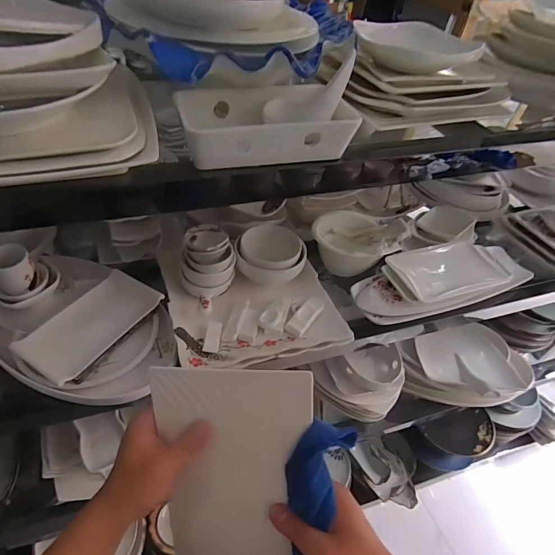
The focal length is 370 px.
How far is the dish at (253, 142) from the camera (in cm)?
53.1
